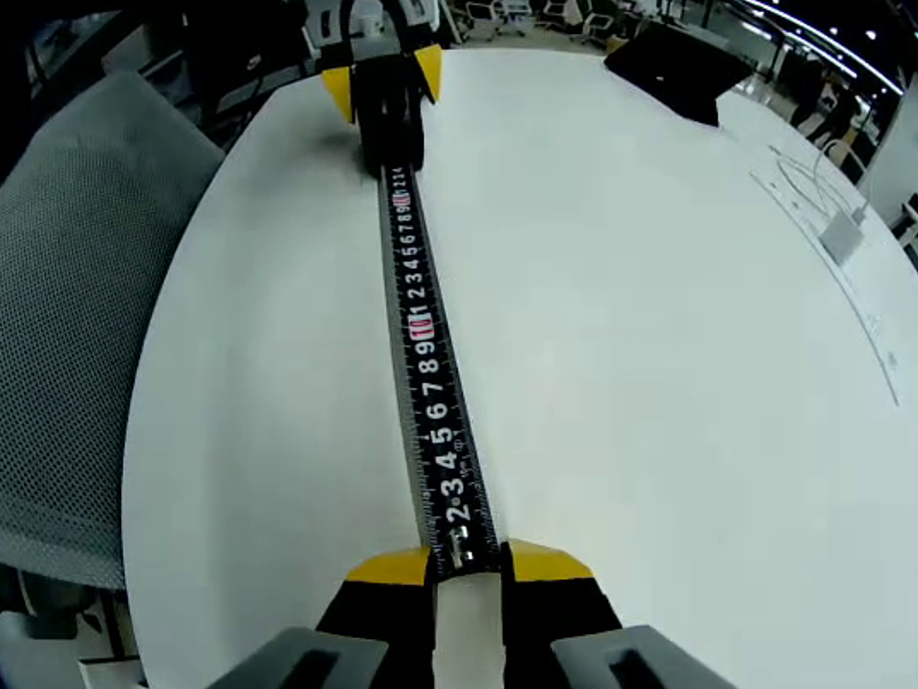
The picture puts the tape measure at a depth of thirteen centimetres.
